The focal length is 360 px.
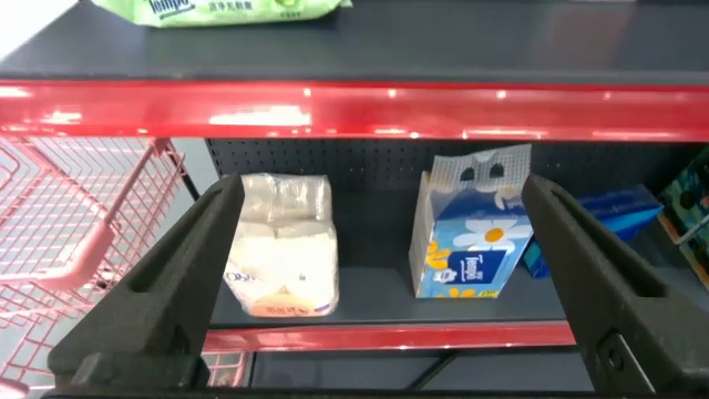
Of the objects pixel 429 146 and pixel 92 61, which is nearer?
pixel 92 61

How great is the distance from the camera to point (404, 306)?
58.4 cm

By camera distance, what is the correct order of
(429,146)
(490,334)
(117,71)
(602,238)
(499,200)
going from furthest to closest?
(429,146)
(490,334)
(499,200)
(117,71)
(602,238)

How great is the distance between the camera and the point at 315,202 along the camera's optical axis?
20.60 inches

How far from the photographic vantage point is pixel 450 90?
0.253m

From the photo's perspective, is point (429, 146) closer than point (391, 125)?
No

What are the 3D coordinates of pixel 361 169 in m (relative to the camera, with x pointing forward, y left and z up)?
(0.710, -0.014, 0.058)

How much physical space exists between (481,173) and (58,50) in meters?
0.436

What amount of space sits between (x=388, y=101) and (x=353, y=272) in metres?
0.417

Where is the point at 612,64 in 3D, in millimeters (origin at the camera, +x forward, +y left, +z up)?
(267, -188, 98)

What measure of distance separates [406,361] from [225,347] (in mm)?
515

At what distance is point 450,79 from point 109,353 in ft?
0.819

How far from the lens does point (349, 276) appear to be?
2.029 feet

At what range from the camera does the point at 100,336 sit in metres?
0.066

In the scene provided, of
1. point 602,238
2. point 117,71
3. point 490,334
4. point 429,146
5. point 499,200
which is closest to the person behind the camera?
point 602,238

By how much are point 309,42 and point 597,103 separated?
0.218m

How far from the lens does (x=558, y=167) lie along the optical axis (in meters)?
0.707

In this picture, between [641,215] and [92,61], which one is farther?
[641,215]

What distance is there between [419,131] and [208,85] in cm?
15.0

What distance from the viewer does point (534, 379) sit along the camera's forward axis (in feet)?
2.943

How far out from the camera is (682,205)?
2.131 feet

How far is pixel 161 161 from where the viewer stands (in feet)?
1.878

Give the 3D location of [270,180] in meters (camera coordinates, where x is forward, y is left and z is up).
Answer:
(0.553, 0.126, 0.029)
